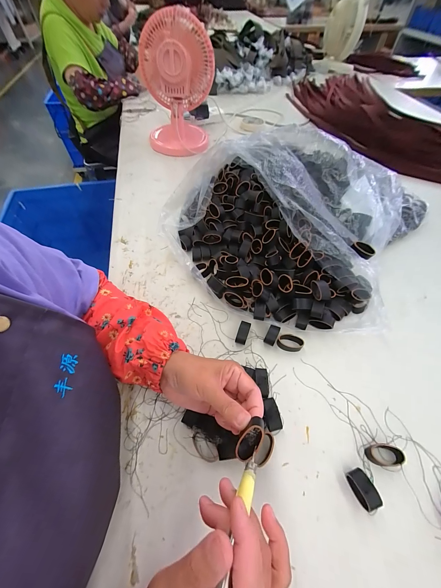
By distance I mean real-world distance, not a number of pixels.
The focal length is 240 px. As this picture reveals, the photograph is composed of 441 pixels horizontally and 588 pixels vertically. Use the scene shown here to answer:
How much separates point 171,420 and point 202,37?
0.89m

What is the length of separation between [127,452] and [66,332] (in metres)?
0.18

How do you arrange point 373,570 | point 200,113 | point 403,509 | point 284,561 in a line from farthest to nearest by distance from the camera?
point 200,113 → point 403,509 → point 373,570 → point 284,561

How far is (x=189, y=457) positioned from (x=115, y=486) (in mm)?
87

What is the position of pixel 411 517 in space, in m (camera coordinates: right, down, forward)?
(0.214, 0.250, 0.265)

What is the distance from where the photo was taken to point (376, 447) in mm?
305

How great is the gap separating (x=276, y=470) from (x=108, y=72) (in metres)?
1.35

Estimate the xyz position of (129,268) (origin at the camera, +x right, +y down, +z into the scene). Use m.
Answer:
(-0.183, -0.051, 0.480)

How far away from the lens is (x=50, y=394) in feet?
0.67

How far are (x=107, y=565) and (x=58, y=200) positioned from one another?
4.490ft

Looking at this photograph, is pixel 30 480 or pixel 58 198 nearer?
pixel 30 480

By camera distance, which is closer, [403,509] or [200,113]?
[403,509]

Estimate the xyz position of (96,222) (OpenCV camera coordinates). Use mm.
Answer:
(-639, -366, 1226)

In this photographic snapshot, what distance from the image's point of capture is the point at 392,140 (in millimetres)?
744

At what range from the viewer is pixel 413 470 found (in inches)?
11.42

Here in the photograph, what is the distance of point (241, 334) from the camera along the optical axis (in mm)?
386

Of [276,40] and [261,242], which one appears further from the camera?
[276,40]

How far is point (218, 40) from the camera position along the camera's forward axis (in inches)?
40.65

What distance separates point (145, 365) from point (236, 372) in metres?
0.11

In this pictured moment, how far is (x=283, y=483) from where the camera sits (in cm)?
28.8

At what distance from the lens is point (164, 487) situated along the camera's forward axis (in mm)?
284

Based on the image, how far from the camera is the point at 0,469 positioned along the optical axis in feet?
0.53

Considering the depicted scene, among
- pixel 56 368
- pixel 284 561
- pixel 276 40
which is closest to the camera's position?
pixel 284 561
